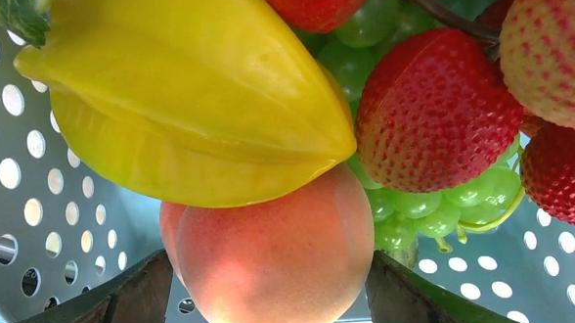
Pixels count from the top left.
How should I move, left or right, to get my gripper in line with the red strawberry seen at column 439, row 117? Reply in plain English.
The lateral correction needed for the red strawberry seen at column 439, row 117 is to the right.
